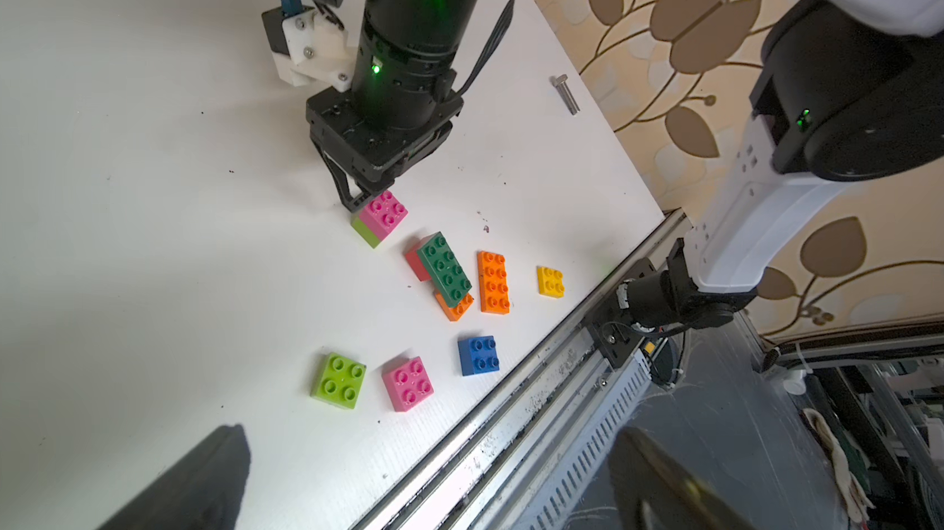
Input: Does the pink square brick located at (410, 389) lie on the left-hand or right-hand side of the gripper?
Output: Confirmed: left.
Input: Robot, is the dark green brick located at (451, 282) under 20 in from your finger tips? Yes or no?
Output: yes
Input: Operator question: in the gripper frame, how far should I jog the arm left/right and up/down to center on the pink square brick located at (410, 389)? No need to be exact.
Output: You'd move 0.01 m to the left and 0.16 m down.
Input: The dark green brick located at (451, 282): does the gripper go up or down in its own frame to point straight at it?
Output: In the gripper's frame, the vertical direction toward the dark green brick located at (451, 282) is down.
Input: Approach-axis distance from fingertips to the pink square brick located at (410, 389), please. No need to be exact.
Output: 0.16 m from the fingertips.
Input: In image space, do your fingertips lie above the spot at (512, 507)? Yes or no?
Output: Yes.
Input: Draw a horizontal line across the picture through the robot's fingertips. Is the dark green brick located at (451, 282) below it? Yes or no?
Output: No.
